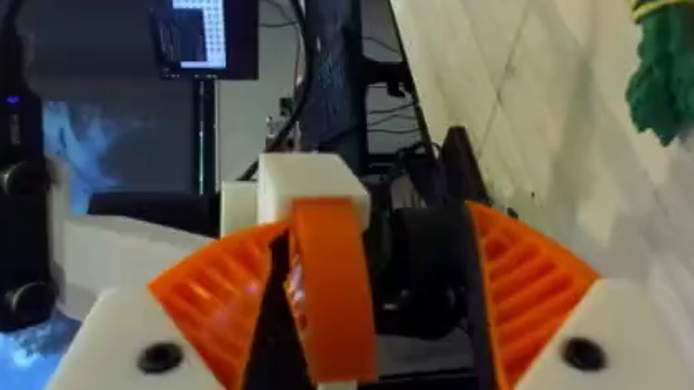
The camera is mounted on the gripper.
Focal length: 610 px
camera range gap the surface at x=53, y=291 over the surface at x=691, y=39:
7.4 cm
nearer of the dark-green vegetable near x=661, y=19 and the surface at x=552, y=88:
the dark-green vegetable near x=661, y=19
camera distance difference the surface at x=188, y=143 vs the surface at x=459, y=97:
202.2 cm
